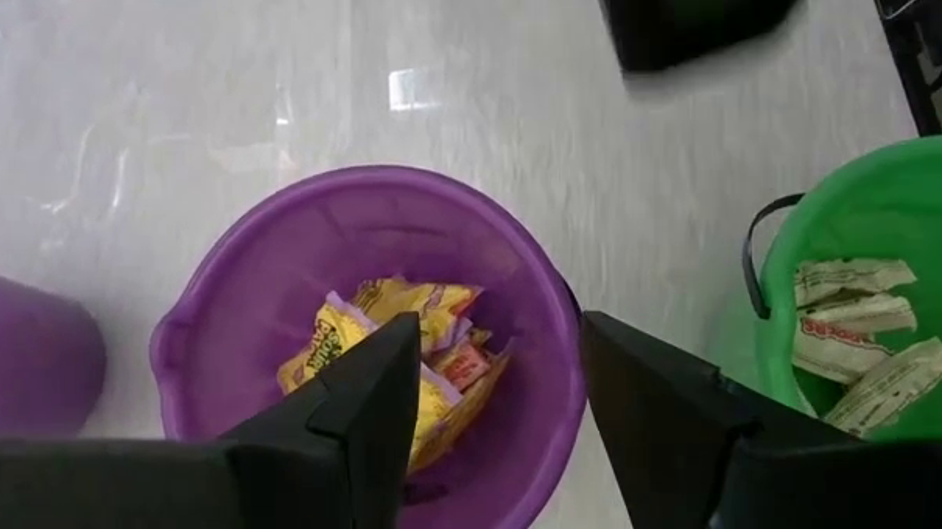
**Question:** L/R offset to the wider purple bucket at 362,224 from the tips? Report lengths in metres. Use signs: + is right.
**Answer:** -0.055

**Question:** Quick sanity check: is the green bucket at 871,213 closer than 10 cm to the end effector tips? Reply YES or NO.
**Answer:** NO

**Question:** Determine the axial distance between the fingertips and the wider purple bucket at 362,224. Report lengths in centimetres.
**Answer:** 13.6

